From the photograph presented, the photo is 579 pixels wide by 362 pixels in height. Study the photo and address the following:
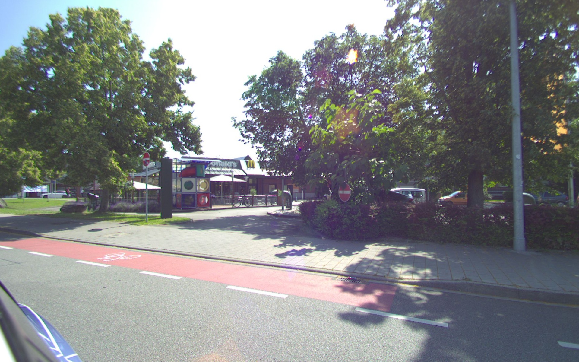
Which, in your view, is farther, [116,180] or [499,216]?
[116,180]

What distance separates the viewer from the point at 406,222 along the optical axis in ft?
27.1

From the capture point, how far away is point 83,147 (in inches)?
485

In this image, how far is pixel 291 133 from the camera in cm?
2148

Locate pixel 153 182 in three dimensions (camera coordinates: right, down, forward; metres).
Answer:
(-16.87, 0.37, 38.64)

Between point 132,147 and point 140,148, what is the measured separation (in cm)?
125

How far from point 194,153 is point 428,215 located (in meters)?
13.4

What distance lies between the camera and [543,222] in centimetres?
647

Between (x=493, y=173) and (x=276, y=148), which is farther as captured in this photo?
(x=276, y=148)

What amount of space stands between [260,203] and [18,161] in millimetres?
20991

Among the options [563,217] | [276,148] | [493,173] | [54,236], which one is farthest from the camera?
[276,148]

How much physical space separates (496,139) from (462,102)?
126 cm

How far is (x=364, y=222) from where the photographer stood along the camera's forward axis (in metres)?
8.28

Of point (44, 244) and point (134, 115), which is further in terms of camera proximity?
point (134, 115)

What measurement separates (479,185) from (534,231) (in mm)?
2462

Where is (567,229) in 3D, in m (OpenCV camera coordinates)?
(6.09, 1.05, 6.50)

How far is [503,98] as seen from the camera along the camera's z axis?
7.92 meters

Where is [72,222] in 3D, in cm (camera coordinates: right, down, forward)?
(-913, 177, 1290)

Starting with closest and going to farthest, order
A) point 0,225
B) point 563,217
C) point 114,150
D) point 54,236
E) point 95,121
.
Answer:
point 563,217 < point 54,236 < point 0,225 < point 95,121 < point 114,150

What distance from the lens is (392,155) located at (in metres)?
12.8

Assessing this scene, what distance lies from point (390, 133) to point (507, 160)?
12.6ft

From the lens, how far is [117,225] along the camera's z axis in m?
11.9

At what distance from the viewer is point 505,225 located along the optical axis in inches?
269
